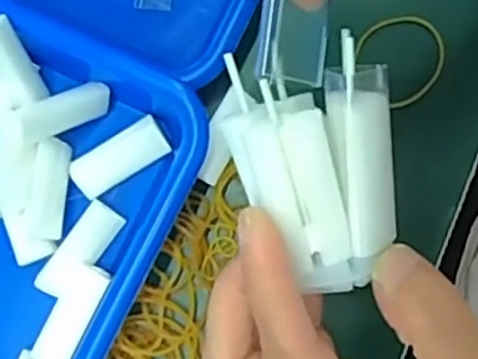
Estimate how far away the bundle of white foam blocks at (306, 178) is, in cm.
20.5
